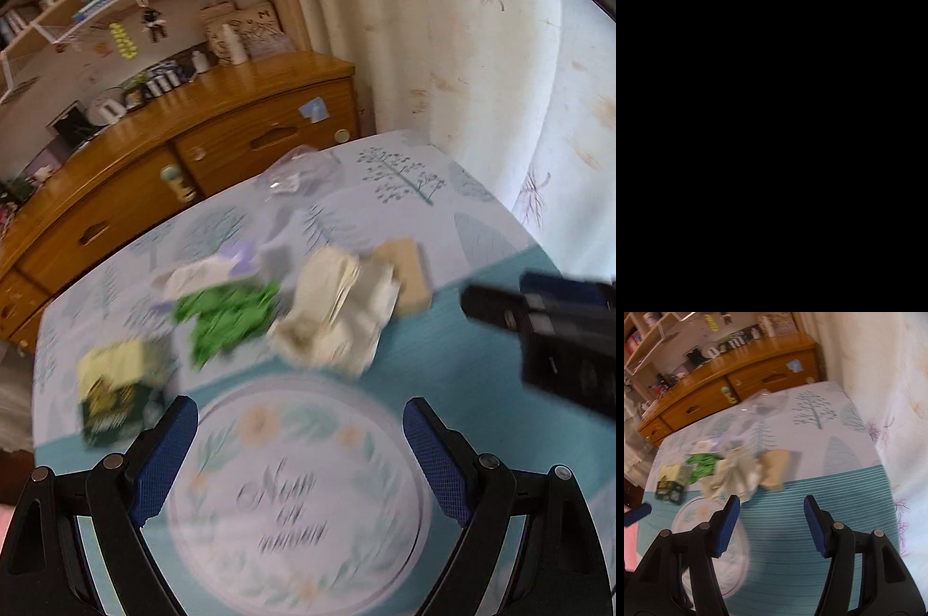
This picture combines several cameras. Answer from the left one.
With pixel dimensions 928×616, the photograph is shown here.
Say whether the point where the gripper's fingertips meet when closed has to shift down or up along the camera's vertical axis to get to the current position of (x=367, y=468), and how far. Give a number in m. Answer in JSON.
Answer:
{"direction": "down", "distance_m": 0.070}

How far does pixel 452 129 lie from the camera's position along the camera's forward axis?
11.56 inches

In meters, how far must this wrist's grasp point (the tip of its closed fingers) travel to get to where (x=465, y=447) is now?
0.076

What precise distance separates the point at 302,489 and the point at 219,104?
0.549 metres

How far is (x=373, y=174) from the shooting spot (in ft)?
1.039

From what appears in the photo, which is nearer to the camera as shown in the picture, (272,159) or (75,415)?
(75,415)

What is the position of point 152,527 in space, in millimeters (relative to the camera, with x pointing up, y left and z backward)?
(-195, 139, -178)

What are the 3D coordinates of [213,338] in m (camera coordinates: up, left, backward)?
(-0.024, 0.076, -0.226)

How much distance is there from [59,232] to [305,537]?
68.7 cm

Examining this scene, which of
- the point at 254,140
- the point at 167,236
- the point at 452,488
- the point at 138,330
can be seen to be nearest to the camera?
the point at 452,488

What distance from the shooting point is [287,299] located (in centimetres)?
25.7

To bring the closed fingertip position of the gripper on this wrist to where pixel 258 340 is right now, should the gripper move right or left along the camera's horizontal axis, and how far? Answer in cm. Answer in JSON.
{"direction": "left", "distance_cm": 3.7}

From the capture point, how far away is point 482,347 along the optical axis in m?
0.201

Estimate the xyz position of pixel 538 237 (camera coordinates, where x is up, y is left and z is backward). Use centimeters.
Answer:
(8.2, -25.2, -23.8)

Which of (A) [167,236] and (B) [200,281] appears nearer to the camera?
(B) [200,281]

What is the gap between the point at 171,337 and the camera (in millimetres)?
267

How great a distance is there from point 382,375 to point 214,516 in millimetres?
175

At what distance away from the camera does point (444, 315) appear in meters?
0.221

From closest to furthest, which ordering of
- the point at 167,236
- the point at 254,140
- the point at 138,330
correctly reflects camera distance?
the point at 138,330
the point at 167,236
the point at 254,140

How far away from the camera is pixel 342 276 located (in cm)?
17.7

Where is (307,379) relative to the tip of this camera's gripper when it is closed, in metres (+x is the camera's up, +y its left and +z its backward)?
(-0.012, -0.004, -0.092)

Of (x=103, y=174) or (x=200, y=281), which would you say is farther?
(x=103, y=174)

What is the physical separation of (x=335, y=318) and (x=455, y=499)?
12.7cm

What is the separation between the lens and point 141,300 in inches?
11.90

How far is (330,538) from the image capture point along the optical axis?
0.159 metres

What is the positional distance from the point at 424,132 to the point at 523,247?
0.764 feet

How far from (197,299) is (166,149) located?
1.231ft
